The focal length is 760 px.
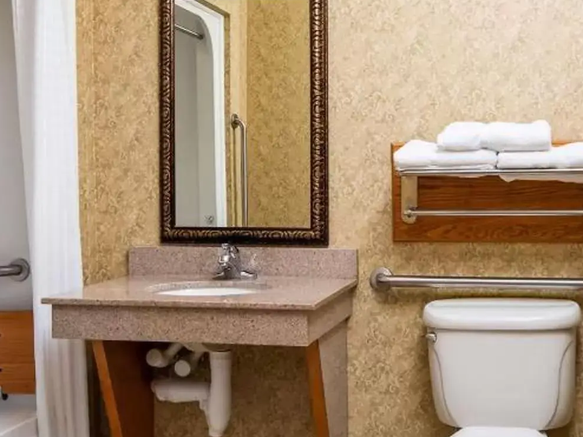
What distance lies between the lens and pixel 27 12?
2537 millimetres

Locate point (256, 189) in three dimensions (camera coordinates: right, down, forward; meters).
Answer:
(-0.10, -0.10, 2.61)

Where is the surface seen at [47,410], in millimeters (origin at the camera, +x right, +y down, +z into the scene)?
(-744, 596, 2543)

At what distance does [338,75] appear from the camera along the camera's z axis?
8.20 ft

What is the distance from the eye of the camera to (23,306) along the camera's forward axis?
304cm

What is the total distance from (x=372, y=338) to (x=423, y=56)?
3.08 ft

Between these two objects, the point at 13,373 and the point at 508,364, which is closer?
the point at 508,364

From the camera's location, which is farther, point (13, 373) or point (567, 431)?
point (13, 373)

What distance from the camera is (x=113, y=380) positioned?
253cm

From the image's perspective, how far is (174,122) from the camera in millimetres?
2695

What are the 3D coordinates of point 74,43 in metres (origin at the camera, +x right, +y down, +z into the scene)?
(-0.71, -0.59, 2.66)

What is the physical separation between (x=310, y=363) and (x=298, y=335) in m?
0.17

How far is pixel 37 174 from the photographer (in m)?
2.53

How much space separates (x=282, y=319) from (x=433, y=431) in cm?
72

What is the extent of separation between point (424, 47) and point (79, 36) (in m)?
1.18

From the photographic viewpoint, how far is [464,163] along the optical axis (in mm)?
2173

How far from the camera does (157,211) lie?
8.97 feet

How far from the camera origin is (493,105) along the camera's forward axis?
2.36 m

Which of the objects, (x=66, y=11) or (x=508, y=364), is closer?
(x=508, y=364)

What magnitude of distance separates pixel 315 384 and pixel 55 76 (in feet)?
4.19

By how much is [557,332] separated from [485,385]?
26 cm
